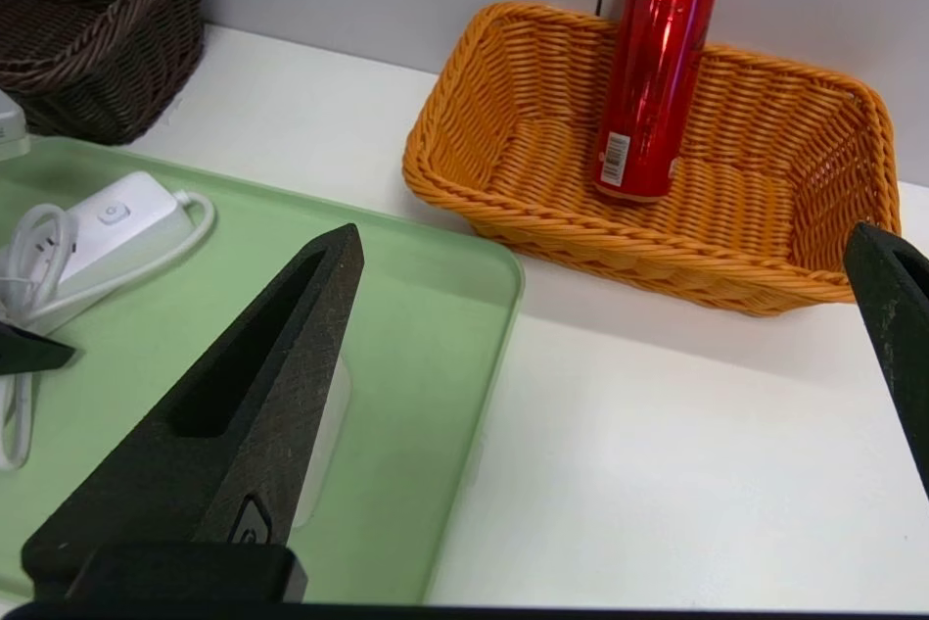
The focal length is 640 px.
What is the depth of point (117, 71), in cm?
42.4
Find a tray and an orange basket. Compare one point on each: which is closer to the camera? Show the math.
Tray: pixel (404, 327), depth: about 40.7 cm
Orange basket: pixel (795, 159), depth: about 48.2 cm
Compare the depths: 40.7 < 48.2
Answer: tray
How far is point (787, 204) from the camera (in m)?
0.478
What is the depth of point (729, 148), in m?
0.491
